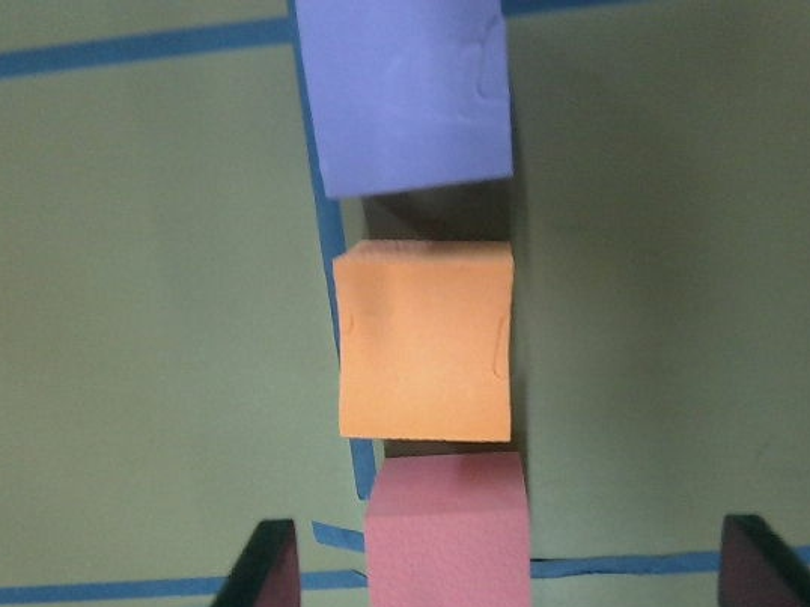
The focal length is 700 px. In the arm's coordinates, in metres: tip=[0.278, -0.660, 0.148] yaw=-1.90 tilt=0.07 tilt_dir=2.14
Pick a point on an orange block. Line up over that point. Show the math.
Orange block: pixel (423, 305)
Where the gripper would land: (507, 411)
Gap right in the picture ~ -0.027 m
Gap up in the picture ~ 0.037 m
Picture right, in the arm's axes = (cos(yaw), sin(yaw)) = (cos(-1.90), sin(-1.90)) = (-0.323, -0.946)
Picture up, in the arm's axes = (-sin(yaw), cos(yaw)) = (0.946, -0.323)
Move = gap right * picture right + gap up * picture up = -0.027 * (-0.323, -0.946) + 0.037 * (0.946, -0.323) = (0.044, 0.014) m
Goal = tip + move = (0.278, -0.660) + (0.044, 0.014) = (0.322, -0.646) m
Length of the move = sqrt(0.044**2 + 0.014**2) = 0.046 m
Lined up already (within 0.02 m)? 0.046 >= 0.02, so no
